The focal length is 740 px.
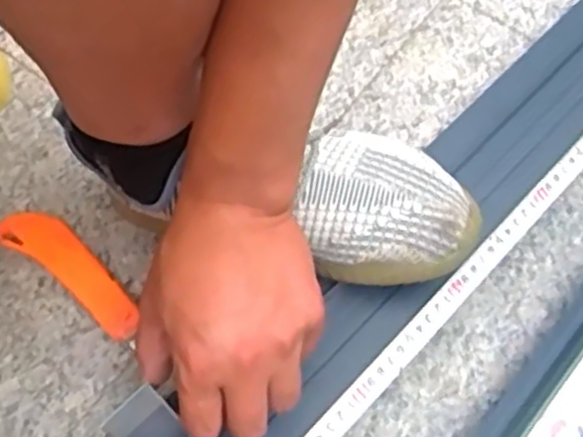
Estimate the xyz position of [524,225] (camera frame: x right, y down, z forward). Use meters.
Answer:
(0.168, 0.005, 0.537)

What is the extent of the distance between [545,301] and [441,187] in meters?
0.162

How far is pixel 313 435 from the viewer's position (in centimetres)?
46.9

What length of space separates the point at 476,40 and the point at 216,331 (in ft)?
1.349

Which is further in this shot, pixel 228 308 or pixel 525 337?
pixel 525 337

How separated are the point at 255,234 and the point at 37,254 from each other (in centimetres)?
23.4

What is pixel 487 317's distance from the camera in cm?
57.0

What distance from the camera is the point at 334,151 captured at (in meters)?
0.498

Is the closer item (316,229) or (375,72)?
(316,229)

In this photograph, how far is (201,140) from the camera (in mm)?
386

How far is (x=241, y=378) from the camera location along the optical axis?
39.7 cm

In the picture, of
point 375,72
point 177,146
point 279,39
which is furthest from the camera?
point 375,72

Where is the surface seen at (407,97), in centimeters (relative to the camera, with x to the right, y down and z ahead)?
(10.1, -10.5, 64.6)

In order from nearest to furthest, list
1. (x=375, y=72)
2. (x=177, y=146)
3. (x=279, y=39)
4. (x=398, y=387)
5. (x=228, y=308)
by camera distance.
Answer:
(x=279, y=39)
(x=228, y=308)
(x=177, y=146)
(x=398, y=387)
(x=375, y=72)

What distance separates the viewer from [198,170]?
1.302ft

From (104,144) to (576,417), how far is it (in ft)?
1.093

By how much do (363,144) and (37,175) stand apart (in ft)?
0.915

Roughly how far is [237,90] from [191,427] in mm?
192

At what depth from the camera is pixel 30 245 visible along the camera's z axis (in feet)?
1.855

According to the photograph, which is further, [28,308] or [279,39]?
[28,308]

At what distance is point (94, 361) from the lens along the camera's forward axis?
547 millimetres

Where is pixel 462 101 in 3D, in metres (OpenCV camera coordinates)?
(0.149, -0.102, 0.646)

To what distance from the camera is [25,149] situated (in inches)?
24.24
